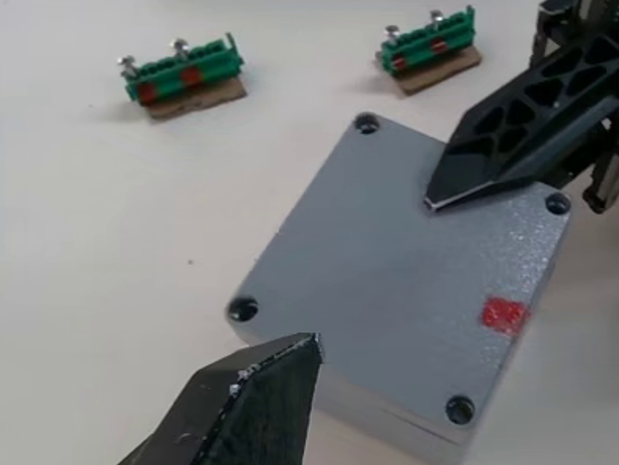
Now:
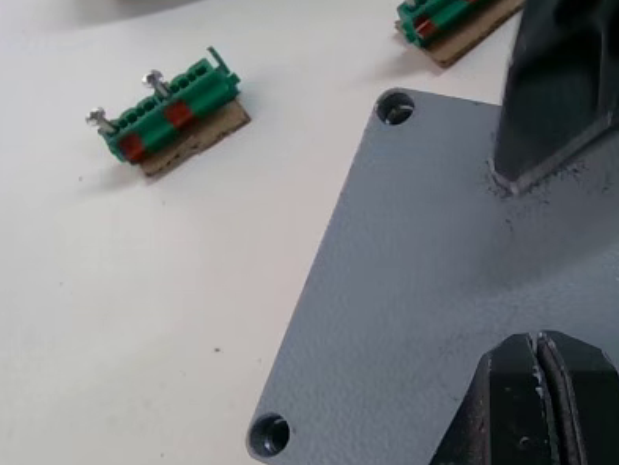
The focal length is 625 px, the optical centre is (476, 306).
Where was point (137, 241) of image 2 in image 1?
[134, 167]
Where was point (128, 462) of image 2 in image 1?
[101, 333]
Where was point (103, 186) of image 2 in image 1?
[111, 117]
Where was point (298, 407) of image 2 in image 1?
[283, 287]
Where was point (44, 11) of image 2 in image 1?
out of view
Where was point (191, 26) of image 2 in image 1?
[208, 8]
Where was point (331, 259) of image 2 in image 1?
[320, 202]
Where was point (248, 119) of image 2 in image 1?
[245, 93]
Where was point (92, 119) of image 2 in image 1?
[122, 63]
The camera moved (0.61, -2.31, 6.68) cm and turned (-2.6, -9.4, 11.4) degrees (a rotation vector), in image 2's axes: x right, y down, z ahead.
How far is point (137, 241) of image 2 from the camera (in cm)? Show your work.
In image 1: (134, 167)
Lens distortion: small
Without the rotation = (134, 167) rotated by (2.6, 9.4, -11.4) degrees = (233, 205)
Parallax in x = 233 − 137 = 96 px
Pixels from centre = 233 − 476 = -243 px
Depth = (focal length × move right − pixels from centre × move ahead) ÷ parallax = (625 × 0.61 − (-243) × 6.68) ÷ 96 = (381.25 − (-1623.24)) ÷ 96 = 2004.49 ÷ 96 = 20.9 cm
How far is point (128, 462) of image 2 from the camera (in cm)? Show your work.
In image 1: (101, 333)
Lens distortion: small
Without the rotation = (101, 333) rotated by (2.6, 9.4, -11.4) degrees = (238, 362)
Parallax in x = 238 − 128 = 110 px
Pixels from centre = 238 − 476 = -238 px
Depth = (focal length × move right − pixels from centre × move ahead) ÷ parallax = (625 × 0.61 − (-238) × 6.68) ÷ 110 = (381.25 − (-1589.84)) ÷ 110 = 1971.09 ÷ 110 = 17.9 cm
